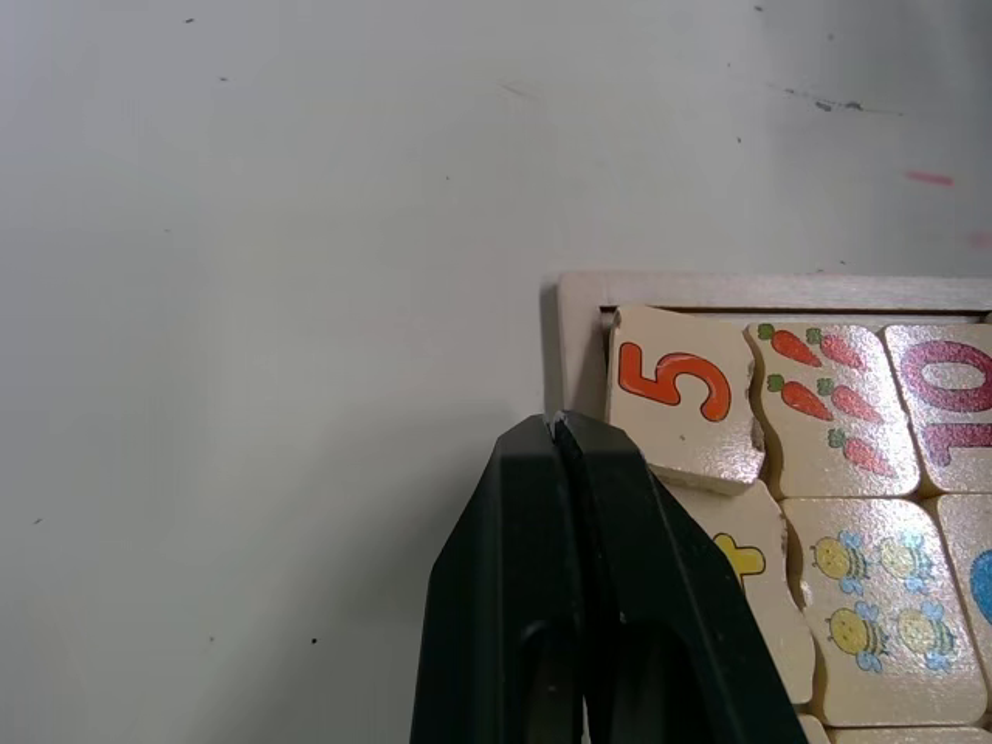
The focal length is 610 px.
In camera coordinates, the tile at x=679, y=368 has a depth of 11.9 cm.
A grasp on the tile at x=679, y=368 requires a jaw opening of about 2.8 cm.
